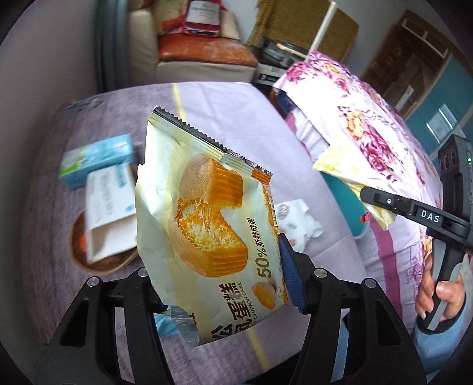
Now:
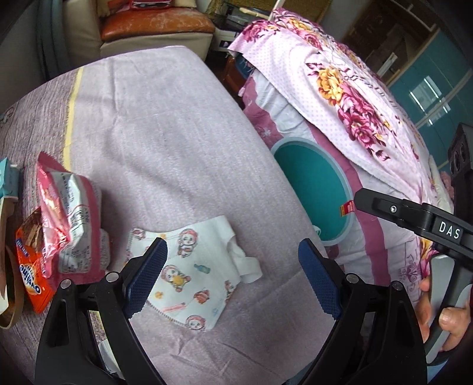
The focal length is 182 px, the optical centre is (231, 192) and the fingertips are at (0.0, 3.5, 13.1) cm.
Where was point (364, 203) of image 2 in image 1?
[367, 196]
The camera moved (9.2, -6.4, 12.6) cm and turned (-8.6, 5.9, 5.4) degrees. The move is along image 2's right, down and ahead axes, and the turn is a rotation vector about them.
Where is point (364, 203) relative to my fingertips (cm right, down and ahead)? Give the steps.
Same point in image 1: (367, 196)
Lens distortion: too large to triangulate
Depth by eye ≈ 12.0 cm
Right of the camera ≈ 10.9 cm
Down from the camera ≈ 0.9 cm
From the fingertips = (right, down, depth) - fingertips = (10.9, 0.9, 12.0) - (0.0, 3.5, 13.1) = (10.9, -2.6, -1.1) cm
Between the fingers? no
